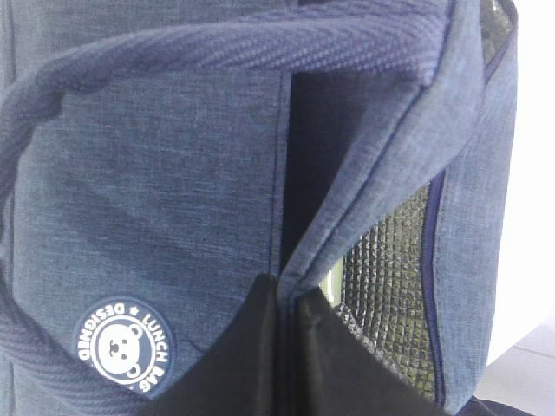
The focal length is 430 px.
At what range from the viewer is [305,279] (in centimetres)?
10.4

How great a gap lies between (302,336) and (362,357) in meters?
0.01

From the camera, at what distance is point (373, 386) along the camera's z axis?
7.0cm

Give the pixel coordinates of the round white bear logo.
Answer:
[124,342]

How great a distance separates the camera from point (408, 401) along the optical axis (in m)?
0.07

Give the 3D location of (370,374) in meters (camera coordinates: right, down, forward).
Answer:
(0.016, 0.031, 0.073)

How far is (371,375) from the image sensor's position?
0.240ft

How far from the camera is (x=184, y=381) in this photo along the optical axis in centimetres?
7.1

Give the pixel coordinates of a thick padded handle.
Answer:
(235, 48)

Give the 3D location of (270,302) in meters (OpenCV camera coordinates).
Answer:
(-0.002, 0.026, 0.102)

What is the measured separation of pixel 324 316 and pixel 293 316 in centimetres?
1.0

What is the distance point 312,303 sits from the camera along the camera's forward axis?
0.330 feet

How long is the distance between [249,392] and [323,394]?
1.2cm

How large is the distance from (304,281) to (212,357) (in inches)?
1.28

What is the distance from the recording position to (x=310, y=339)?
0.284ft

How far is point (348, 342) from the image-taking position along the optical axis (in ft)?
0.28
